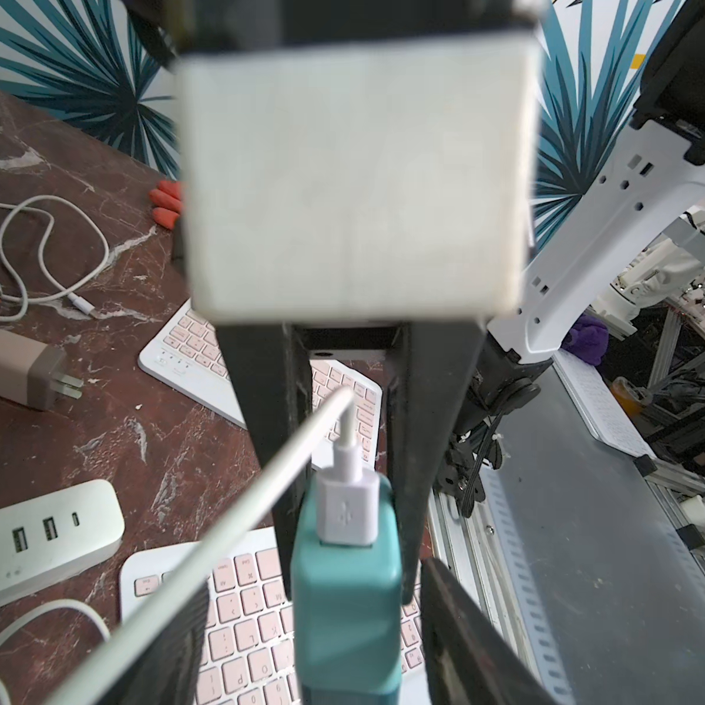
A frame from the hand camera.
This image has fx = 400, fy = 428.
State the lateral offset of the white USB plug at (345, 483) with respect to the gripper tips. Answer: Approximately 0.8 centimetres right.
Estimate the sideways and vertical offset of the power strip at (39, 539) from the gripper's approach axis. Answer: The gripper should go 15.0 centimetres left and 9.7 centimetres down.
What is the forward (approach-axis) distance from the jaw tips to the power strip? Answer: 8.8 centimetres in the pointing direction.
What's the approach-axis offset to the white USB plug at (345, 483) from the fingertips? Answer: 0.5 centimetres in the pointing direction.
